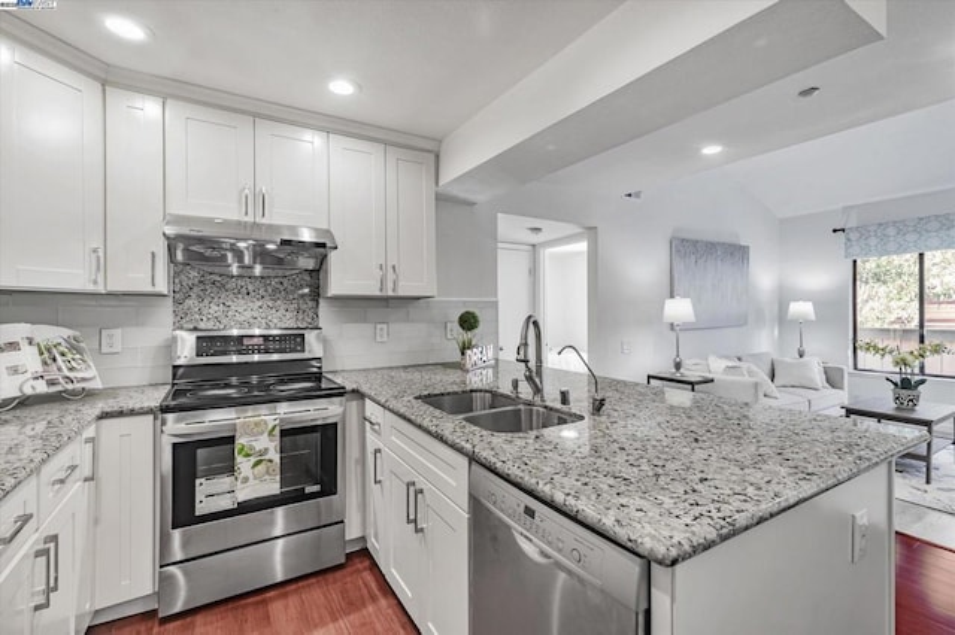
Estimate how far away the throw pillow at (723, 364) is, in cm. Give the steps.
Edge pixels: (707, 365), (744, 368)
True span: about 37.2 cm
Span in the image = sqrt((744 - 707)^2 + (368 - 365)^2) = 37 px
Focal length: about 460 px
Depth = focal length * true span / span in the image = 460 * 37.2 / 37 = 462.5 cm
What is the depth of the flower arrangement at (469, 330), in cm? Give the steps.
Edge pixels: (463, 311), (464, 355)
True span: about 29.4 cm
Span in the image = sqrt((464 - 463)^2 + (355 - 311)^2) = 44 px
Depth = focal length * true span / span in the image = 460 * 29.4 / 44 = 307.4 cm
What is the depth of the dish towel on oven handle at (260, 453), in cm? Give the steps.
Edge pixels: (256, 416), (256, 499)
True span: about 36.2 cm
Span in the image = 499 - 416 = 83 px
Depth = focal length * true span / span in the image = 460 * 36.2 / 83 = 200.6 cm
